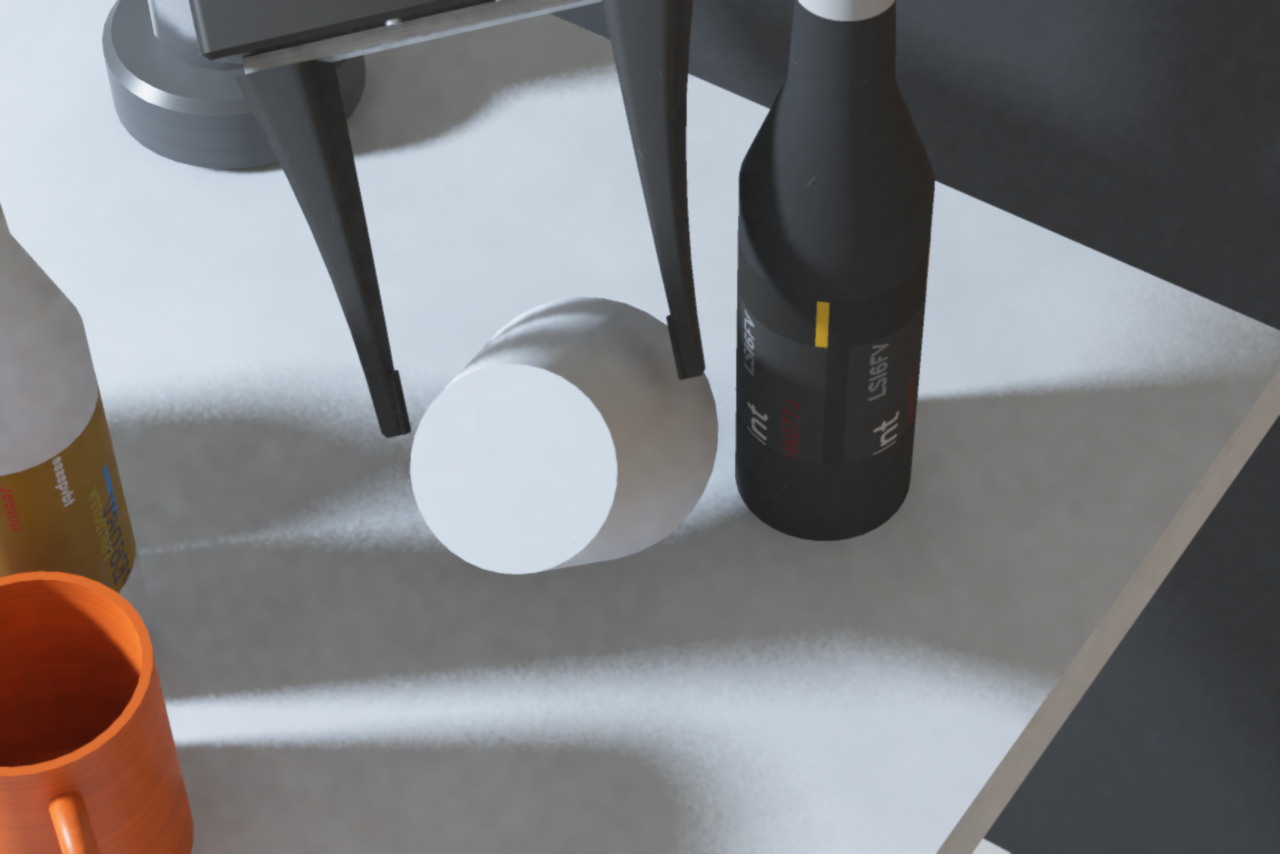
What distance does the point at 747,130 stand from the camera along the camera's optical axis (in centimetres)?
109.6

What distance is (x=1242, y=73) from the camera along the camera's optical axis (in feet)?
4.077

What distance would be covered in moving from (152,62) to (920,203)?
0.346 meters

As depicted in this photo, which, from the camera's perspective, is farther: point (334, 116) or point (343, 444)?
point (343, 444)

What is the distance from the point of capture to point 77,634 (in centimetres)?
86.1

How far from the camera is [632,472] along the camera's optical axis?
82.7 centimetres

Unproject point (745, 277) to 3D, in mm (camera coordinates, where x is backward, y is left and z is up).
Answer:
(-894, -33, 47)

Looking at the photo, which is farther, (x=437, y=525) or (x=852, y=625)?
(x=852, y=625)

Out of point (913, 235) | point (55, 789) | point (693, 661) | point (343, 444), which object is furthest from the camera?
point (343, 444)

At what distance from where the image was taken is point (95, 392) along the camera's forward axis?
85.2 cm

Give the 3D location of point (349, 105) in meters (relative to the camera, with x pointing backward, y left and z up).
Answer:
(-1.095, 0.111, 0.123)

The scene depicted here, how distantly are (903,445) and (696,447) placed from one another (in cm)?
8.5

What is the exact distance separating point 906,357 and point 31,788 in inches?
11.91

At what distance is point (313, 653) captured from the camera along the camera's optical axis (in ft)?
3.065

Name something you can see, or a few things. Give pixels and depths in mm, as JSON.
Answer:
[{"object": "cup", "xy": [565, 441], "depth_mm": 813}]

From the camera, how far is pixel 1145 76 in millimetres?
1276

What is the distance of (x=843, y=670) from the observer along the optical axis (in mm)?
926

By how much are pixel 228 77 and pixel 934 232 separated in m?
0.268
